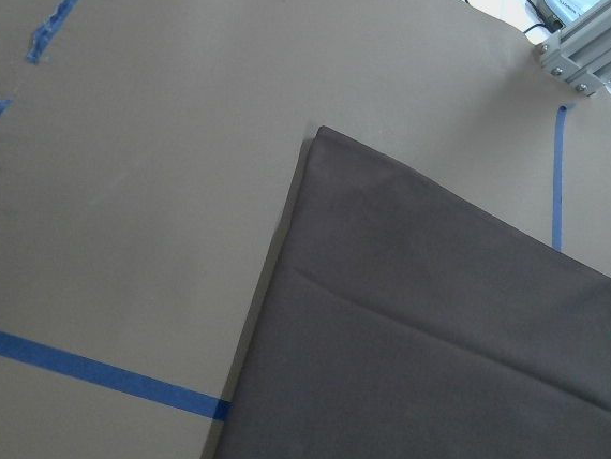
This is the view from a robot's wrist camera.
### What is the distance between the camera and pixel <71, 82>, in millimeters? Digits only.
286

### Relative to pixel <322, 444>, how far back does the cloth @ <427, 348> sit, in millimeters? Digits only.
49

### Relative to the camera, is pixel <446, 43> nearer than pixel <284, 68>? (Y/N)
N

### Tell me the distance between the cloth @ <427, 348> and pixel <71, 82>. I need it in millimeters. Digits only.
271

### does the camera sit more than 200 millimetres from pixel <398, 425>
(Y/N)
Y

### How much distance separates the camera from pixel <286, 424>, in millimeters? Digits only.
271

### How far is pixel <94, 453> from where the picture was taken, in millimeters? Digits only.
233

